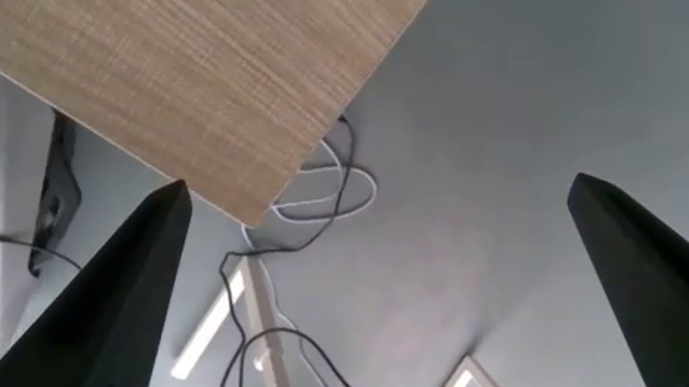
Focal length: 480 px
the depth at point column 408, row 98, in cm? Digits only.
103.4
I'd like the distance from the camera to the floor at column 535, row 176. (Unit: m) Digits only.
1.194
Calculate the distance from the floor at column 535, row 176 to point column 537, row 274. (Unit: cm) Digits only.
27.9
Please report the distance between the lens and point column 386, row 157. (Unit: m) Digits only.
1.059
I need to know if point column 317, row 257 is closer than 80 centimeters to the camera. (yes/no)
No.
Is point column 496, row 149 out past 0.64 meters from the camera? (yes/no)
Yes.
